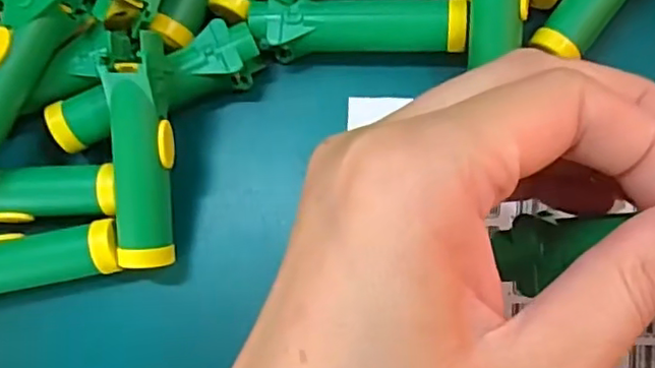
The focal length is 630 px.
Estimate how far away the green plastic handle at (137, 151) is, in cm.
22.3
